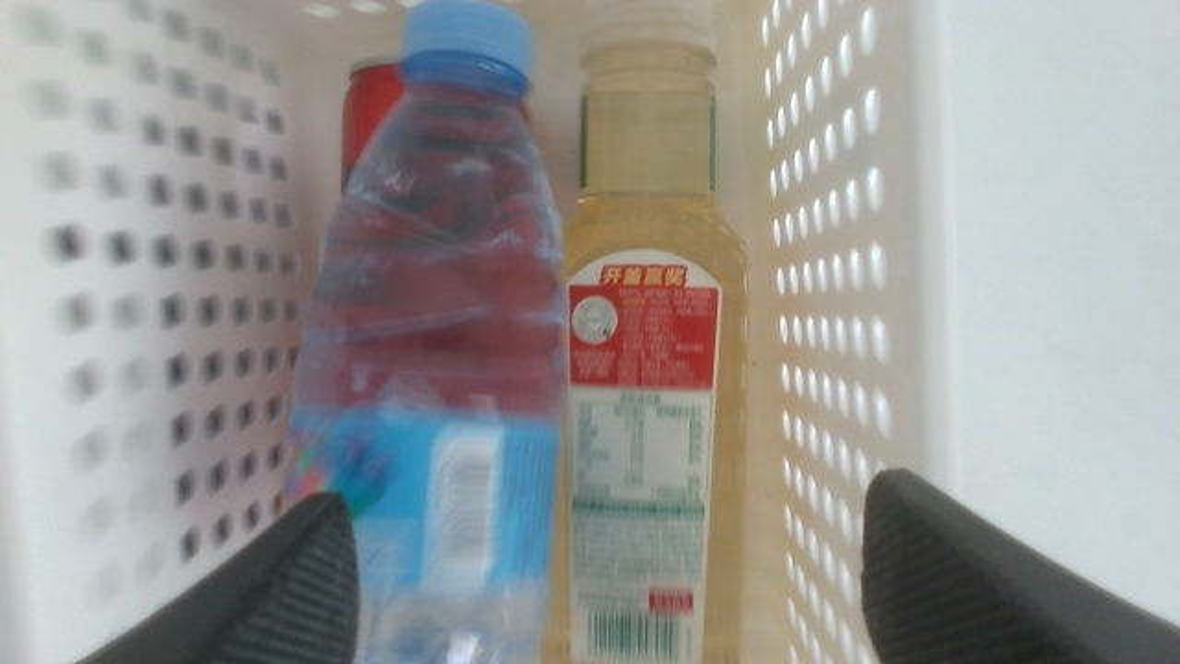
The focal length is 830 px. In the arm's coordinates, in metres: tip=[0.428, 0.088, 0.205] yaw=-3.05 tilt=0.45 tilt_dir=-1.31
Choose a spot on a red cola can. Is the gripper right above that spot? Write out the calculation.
Red cola can: pixel (378, 111)
Spot straight below the gripper: (647, 461)
Error right in the picture ~ -0.065 m
Error up in the picture ~ 0.096 m
Picture right, in the arm's axes = (cos(yaw), sin(yaw)) = (cos(-3.05), sin(-3.05)) = (-0.996, -0.091)
Picture up, in the arm's axes = (-sin(yaw), cos(yaw)) = (0.091, -0.996)
Move = error right * picture right + error up * picture up = -0.065 * (-0.996, -0.091) + 0.096 * (0.091, -0.996) = (0.073, -0.090) m
Target = tip + move = (0.428, 0.088) + (0.073, -0.090) = (0.501, -0.002) m
Distance to move = sqrt(0.073**2 + (-0.090)**2) = 0.116 m
Lined up (within 0.02 m)? 0.116 >= 0.02, so no
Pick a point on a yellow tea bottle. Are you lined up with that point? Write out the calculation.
Yellow tea bottle: pixel (649, 369)
Spot straight below the gripper: (647, 461)
Error right in the picture ~ 0.002 m
Error up in the picture ~ 0.025 m
Picture right, in the arm's axes = (cos(yaw), sin(yaw)) = (cos(-3.05), sin(-3.05)) = (-0.996, -0.091)
Picture up, in the arm's axes = (-sin(yaw), cos(yaw)) = (0.091, -0.996)
Move = error right * picture right + error up * picture up = 0.002 * (-0.996, -0.091) + 0.025 * (0.091, -0.996) = (0.000, -0.025) m
Target = tip + move = (0.428, 0.088) + (0.000, -0.025) = (0.428, 0.063) m
Distance to move = sqrt(0.000**2 + (-0.025)**2) = 0.025 m
Lined up (within 0.02 m)? 0.025 >= 0.02, so no
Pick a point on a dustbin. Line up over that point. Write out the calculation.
Dustbin: pixel (839, 277)
Spot straight below the gripper: (647, 461)
Error right in the picture ~ 0.053 m
Error up in the picture ~ 0.047 m
Picture right, in the arm's axes = (cos(yaw), sin(yaw)) = (cos(-3.05), sin(-3.05)) = (-0.996, -0.091)
Picture up, in the arm's axes = (-sin(yaw), cos(yaw)) = (0.091, -0.996)
Move = error right * picture right + error up * picture up = 0.053 * (-0.996, -0.091) + 0.047 * (0.091, -0.996) = (-0.049, -0.052) m
Target = tip + move = (0.428, 0.088) + (-0.049, -0.052) = (0.379, 0.036) m
Distance to move = sqrt((-0.049)**2 + (-0.052)**2) = 0.071 m
Lined up already (within 0.02 m)? 0.071 >= 0.02, so no
